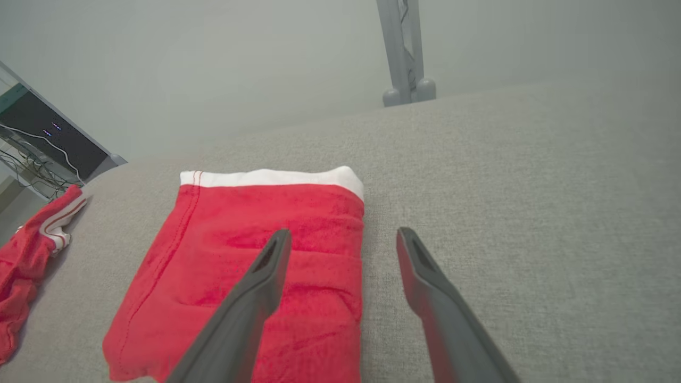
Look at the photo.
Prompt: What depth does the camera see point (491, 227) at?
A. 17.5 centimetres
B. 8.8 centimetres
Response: A

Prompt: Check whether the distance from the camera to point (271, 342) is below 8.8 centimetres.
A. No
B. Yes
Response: A

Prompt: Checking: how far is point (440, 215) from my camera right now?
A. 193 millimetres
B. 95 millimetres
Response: A

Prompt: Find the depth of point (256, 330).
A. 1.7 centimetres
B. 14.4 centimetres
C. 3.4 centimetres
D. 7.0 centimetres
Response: D

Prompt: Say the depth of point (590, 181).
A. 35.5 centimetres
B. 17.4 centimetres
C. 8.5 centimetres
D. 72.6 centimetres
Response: B

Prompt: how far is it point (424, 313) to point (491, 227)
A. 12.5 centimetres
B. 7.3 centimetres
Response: A

